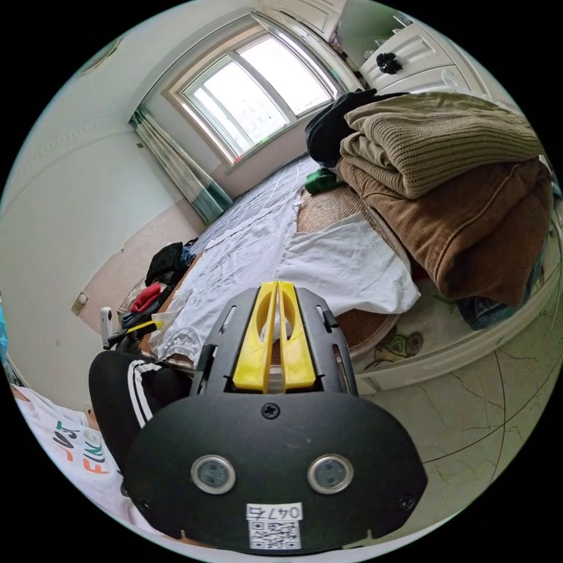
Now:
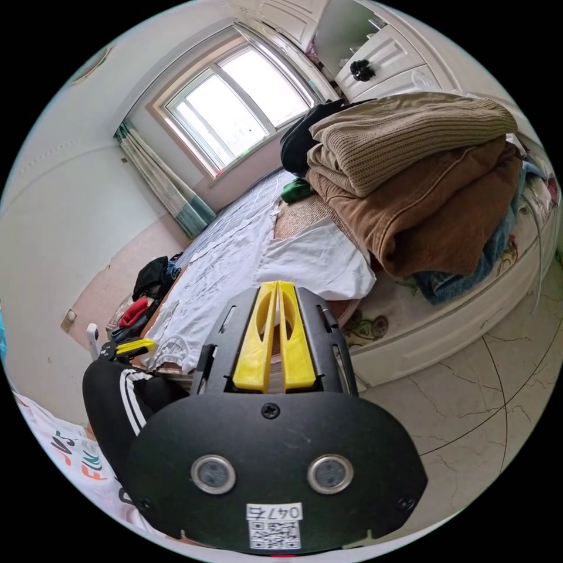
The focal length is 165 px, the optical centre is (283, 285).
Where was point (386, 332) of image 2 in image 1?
[420, 350]
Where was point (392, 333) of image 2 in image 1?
[424, 351]
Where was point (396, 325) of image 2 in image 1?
[431, 343]
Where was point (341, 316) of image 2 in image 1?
[376, 330]
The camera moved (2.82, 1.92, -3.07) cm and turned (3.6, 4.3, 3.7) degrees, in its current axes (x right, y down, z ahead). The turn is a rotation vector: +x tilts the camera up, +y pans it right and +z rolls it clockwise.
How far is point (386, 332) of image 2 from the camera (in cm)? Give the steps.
Match in image 1: (420, 350)
Lens distortion: too large to triangulate
Depth ≈ 21.1 cm
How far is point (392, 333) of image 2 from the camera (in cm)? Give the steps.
Match in image 1: (424, 351)
Lens distortion: too large to triangulate
Depth ≈ 20.9 cm
